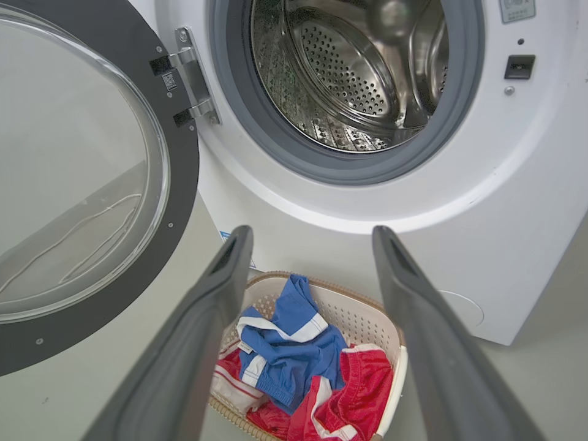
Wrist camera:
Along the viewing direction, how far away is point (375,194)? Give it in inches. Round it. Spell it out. Seventeen inches
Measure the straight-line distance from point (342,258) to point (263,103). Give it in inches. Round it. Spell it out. Twelve inches
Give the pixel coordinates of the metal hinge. (189,79)
